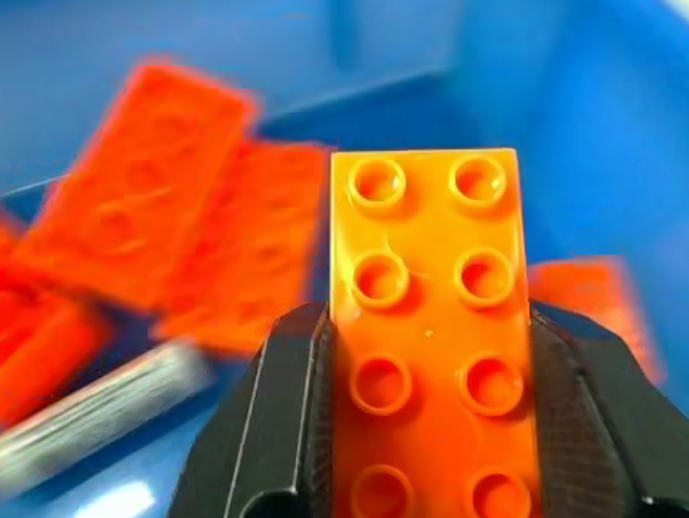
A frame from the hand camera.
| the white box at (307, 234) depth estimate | Not visible |
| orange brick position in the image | (433, 345) |
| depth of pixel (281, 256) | 141 mm |
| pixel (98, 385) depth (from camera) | 127 mm |
